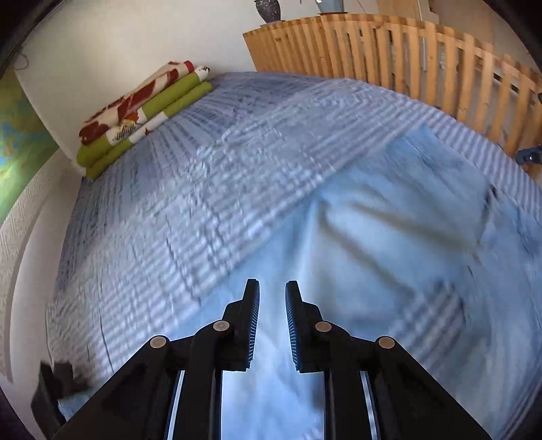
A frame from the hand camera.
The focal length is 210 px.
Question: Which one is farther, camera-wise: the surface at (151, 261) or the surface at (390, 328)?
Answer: surface at (151, 261)

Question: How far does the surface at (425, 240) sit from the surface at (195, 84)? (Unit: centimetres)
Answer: 115.7

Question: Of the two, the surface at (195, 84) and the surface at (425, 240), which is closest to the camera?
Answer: surface at (425, 240)

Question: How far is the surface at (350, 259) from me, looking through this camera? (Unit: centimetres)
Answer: 23.9

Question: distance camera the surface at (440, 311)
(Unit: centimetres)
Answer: 16.9

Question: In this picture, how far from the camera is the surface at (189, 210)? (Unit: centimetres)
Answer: 42.1

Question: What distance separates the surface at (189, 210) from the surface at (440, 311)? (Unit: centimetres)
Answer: 47.0

